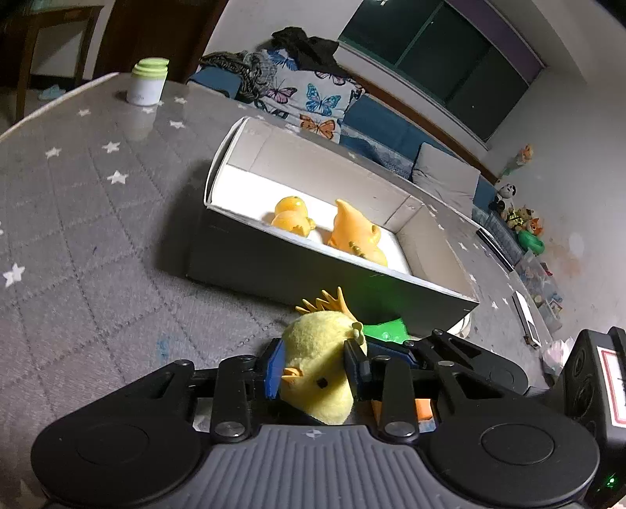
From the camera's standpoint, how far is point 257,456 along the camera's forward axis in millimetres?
52

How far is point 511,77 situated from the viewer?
200.2 centimetres

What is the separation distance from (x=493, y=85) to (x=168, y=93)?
3.17 meters

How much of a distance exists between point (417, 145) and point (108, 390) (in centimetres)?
222.1

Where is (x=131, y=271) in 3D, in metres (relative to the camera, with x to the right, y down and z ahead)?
(-0.137, -0.003, 0.186)

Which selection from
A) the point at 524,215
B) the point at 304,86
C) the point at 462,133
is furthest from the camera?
the point at 462,133

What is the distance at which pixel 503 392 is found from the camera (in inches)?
2.66

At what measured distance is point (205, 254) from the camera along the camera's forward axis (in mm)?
189

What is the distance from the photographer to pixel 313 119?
1445mm

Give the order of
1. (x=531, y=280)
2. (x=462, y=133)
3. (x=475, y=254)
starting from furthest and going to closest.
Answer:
1. (x=462, y=133)
2. (x=531, y=280)
3. (x=475, y=254)

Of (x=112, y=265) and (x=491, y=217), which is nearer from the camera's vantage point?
(x=112, y=265)

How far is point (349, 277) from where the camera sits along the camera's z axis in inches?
8.43

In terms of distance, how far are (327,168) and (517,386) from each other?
1.019 feet

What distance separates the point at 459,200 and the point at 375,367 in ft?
7.36

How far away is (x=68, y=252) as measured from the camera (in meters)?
0.16

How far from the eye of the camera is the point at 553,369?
0.41 meters

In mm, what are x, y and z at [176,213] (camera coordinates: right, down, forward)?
(-129, -58, 245)

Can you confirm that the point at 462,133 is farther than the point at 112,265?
Yes

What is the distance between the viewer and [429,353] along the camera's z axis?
182mm

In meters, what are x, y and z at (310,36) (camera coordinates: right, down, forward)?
(-0.031, -1.540, 1.406)

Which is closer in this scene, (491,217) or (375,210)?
(375,210)

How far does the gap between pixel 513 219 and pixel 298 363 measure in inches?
103.86

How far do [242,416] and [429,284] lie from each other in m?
0.21
